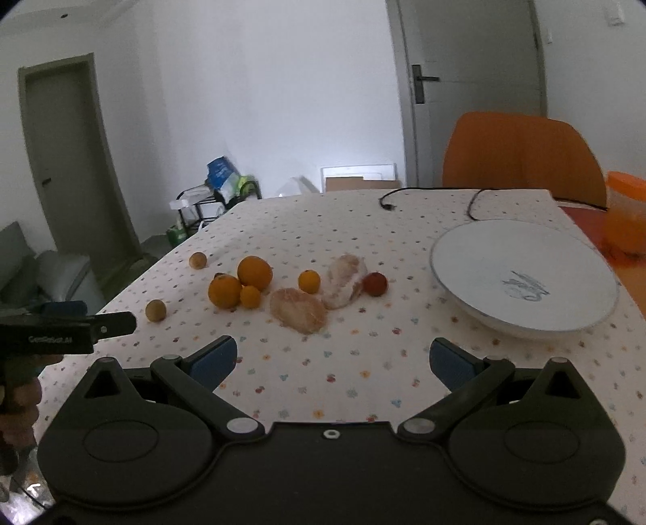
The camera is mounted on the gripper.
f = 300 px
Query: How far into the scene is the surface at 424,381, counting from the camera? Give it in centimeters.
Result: 21.0
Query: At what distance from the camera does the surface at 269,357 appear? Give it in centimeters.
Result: 25.3
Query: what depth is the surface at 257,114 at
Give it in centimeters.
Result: 176.3
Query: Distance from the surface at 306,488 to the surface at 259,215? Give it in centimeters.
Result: 58.9
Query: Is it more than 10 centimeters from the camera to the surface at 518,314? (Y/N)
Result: Y
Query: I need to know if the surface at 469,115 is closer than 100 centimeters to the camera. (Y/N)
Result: Y
